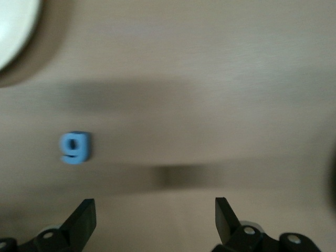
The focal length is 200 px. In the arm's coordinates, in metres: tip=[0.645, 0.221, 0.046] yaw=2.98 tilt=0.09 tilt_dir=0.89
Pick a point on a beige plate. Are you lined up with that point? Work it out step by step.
Beige plate: at (13, 26)
Spot straight below the gripper: (160, 174)
Gap right in the picture: about -0.128 m
Gap up in the picture: about 0.143 m
Picture right, in the arm's axes = (cos(yaw), sin(yaw)) = (cos(2.98), sin(2.98)) = (-0.987, 0.161)
Picture up, in the arm's axes = (-sin(yaw), cos(yaw)) = (-0.161, -0.987)
Move = gap right * picture right + gap up * picture up = -0.128 * (-0.987, 0.161) + 0.143 * (-0.161, -0.987) = (0.103, -0.162) m
New position = tip + move = (0.645, 0.221) + (0.103, -0.162) = (0.748, 0.059) m
Distance to move = sqrt(0.103^2 + (-0.162)^2) = 0.192 m
Lined up (within 0.02 m)? 0.192 >= 0.02, so no
